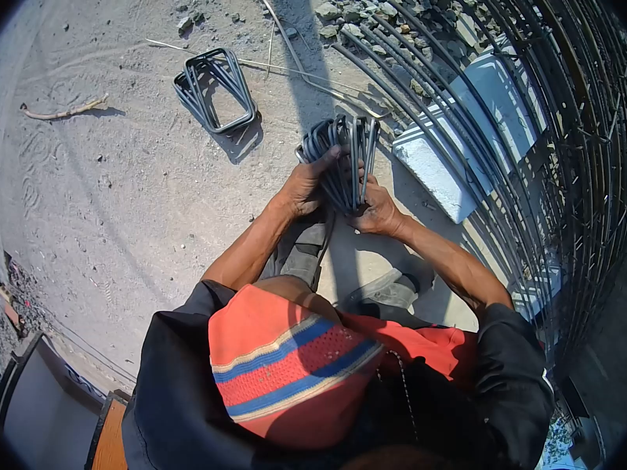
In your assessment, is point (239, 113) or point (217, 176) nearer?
point (239, 113)

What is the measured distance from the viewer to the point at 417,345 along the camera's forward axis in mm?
317

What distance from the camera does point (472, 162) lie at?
0.34 m

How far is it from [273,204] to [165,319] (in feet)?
0.72

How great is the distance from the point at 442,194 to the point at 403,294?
23.5 centimetres

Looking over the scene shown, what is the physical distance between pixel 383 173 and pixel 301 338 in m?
0.40

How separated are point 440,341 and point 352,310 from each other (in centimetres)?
28.3

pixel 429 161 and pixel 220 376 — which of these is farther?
pixel 429 161

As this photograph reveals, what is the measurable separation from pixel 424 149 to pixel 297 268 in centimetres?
29.9

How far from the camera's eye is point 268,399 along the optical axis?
96mm

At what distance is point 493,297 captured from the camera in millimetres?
274

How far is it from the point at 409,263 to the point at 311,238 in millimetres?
250

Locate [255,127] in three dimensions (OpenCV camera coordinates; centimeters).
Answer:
(-10.1, -18.6, 38.4)

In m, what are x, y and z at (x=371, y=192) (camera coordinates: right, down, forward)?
(0.091, -0.067, 0.371)

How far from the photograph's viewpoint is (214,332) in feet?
0.51

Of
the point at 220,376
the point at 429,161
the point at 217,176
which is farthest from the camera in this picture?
the point at 217,176

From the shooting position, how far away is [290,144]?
0.40m

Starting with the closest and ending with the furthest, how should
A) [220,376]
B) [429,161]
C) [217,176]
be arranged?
1. [220,376]
2. [429,161]
3. [217,176]

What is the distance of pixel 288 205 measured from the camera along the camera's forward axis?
347 millimetres

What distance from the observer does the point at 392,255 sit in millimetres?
530

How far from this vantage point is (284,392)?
0.10m

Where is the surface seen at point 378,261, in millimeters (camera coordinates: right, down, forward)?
(148, 62, 542)
